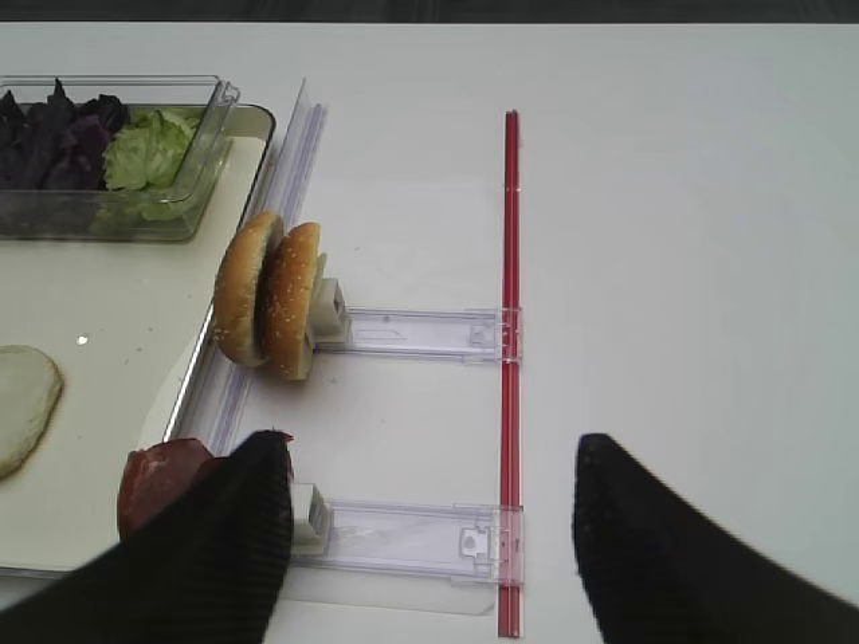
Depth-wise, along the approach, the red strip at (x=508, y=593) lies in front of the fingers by 0.146 metres.
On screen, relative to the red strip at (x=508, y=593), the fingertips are higher.
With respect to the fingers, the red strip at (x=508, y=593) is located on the right.
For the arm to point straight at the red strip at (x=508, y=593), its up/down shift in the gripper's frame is 0.175 metres down.
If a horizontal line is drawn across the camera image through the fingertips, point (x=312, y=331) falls above it.
